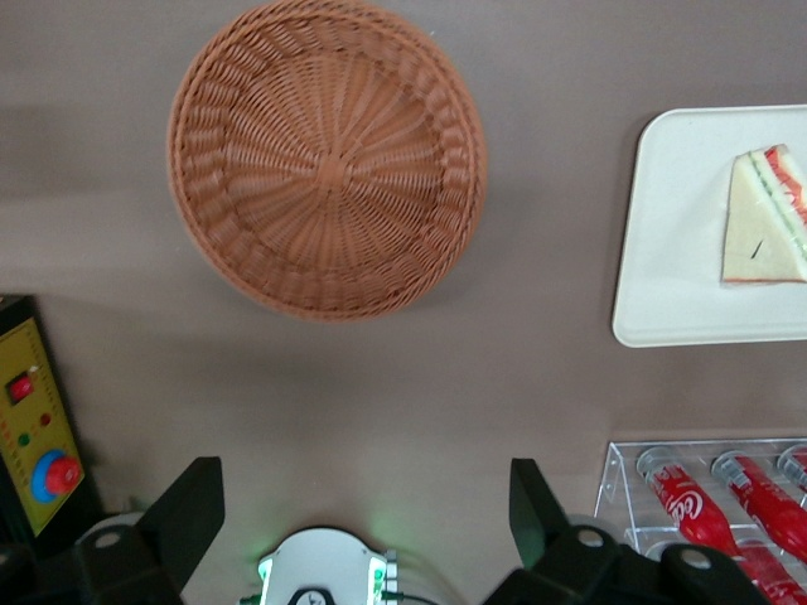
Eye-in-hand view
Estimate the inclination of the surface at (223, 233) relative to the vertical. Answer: 32 deg
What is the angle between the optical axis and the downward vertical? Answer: 23 deg
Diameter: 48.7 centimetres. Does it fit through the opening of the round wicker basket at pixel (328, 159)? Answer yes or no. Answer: no
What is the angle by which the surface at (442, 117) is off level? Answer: 58 deg
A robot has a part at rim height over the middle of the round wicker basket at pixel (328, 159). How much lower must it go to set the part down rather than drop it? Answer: 4.7 centimetres
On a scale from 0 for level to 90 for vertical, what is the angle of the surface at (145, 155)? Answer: 0 deg
